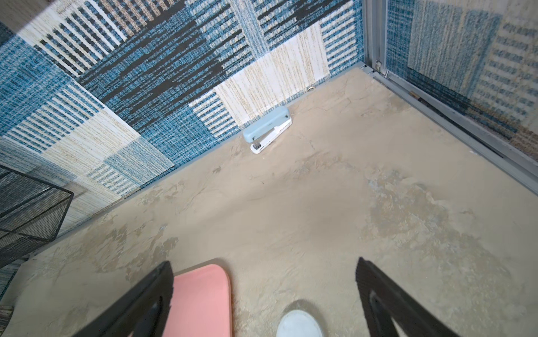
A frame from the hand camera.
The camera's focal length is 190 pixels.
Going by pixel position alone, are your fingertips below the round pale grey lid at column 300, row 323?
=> No.
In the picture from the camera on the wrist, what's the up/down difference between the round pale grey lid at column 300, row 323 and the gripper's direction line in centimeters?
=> Down by 16 centimetres.
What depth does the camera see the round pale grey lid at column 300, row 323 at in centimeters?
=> 21 centimetres.
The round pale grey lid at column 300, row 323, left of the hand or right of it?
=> Right.
